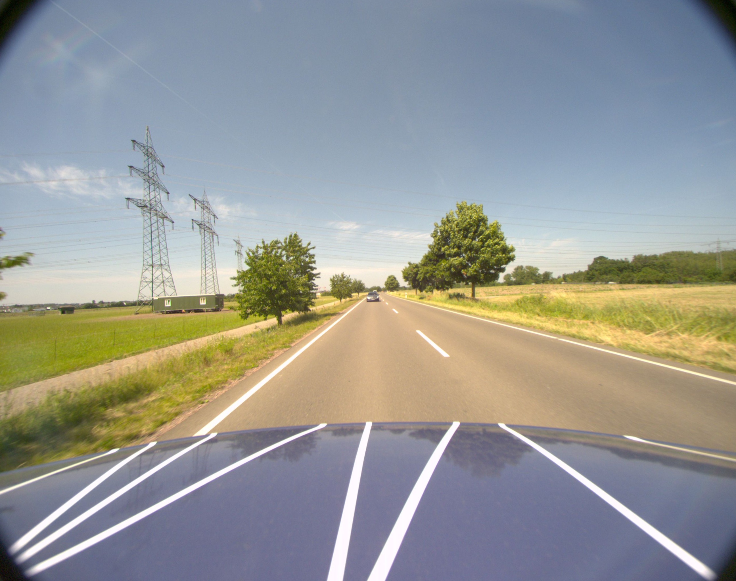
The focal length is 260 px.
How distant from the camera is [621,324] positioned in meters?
8.10

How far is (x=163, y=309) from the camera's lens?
163ft

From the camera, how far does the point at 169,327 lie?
23.9 meters

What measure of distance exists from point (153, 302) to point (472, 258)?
71866 mm

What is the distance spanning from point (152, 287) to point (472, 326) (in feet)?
244

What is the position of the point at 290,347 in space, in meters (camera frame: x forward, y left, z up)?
(8.05, 2.45, -1.68)

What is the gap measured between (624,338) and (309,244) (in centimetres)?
1558

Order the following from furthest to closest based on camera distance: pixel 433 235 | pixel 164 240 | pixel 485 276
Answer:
pixel 164 240, pixel 433 235, pixel 485 276

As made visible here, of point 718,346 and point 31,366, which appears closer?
point 718,346

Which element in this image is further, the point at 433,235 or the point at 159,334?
the point at 433,235

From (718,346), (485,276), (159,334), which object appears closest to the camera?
(718,346)

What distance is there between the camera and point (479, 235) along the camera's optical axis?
75.0 ft

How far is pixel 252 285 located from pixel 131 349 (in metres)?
7.71

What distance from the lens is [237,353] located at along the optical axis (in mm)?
8551

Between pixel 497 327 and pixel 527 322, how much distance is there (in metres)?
2.10

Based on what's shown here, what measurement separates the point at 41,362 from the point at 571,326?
23.0 meters

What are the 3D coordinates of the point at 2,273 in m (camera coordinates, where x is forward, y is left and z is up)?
(3.04, 4.31, 0.23)

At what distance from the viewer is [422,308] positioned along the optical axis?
849 inches

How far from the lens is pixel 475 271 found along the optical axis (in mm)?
21253

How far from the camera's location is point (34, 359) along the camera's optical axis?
40.5 ft

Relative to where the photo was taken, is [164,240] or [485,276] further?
[164,240]

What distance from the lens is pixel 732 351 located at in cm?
544

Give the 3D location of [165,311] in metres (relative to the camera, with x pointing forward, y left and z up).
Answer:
(50.69, 39.89, -3.65)
